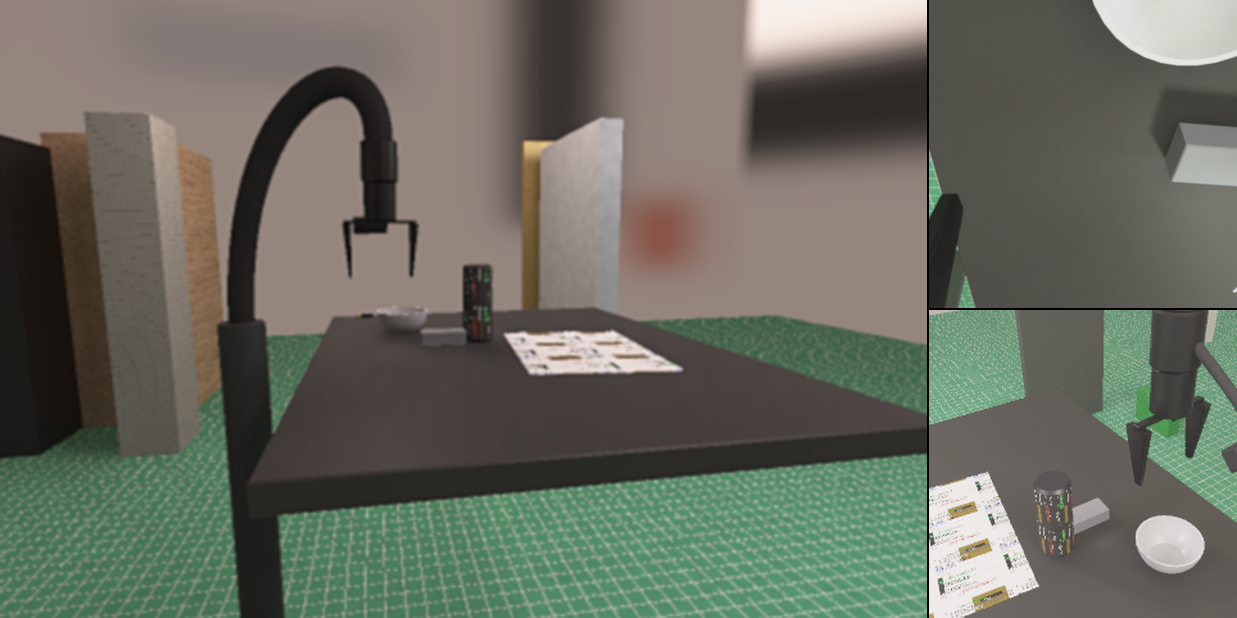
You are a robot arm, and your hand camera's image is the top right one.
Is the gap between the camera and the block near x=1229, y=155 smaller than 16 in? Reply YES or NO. YES
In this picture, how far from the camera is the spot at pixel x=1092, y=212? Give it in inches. 12.6 in from the camera.
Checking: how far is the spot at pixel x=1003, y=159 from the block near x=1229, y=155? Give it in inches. roughly 6.2 in
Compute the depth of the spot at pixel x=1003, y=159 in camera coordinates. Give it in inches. Looks like 10.8 in.
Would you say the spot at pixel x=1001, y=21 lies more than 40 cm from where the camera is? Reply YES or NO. NO
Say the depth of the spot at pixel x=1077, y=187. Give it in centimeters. It's 29.7 cm away.
